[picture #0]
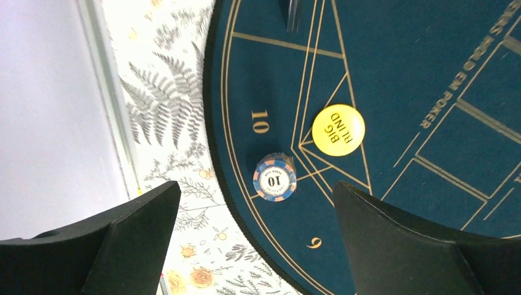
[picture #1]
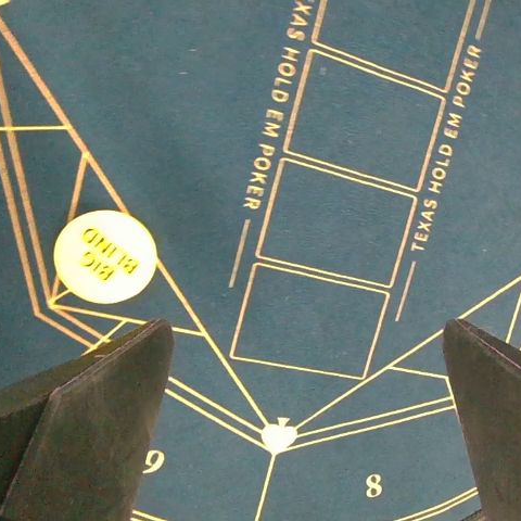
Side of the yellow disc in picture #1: left.
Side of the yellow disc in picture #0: right.
